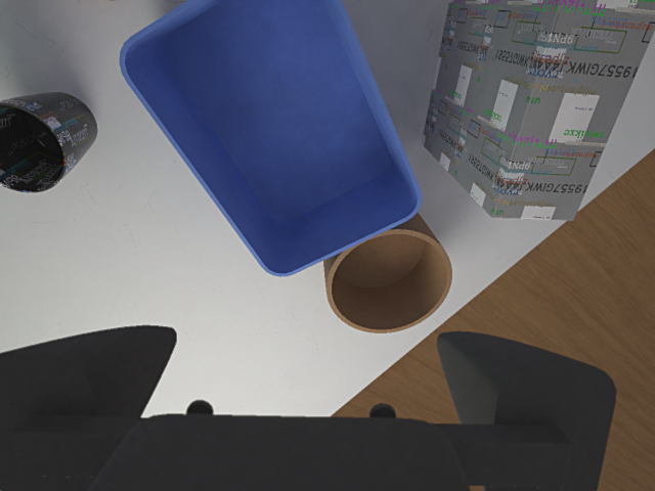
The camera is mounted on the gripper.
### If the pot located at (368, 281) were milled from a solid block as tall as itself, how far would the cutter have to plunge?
69 millimeters

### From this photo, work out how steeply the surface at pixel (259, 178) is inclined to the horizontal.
0 degrees

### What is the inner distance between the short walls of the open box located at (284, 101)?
191 millimeters

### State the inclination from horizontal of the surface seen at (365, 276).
0 degrees

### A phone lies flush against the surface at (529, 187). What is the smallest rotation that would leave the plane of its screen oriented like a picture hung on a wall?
90 degrees

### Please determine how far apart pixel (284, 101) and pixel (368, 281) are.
217 millimeters

